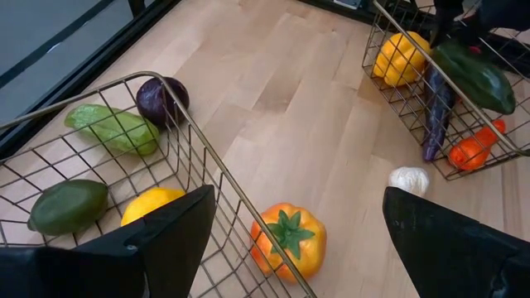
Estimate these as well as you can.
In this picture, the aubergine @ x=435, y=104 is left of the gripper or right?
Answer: Right
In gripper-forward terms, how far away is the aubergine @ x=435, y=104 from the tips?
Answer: Approximately 303 mm
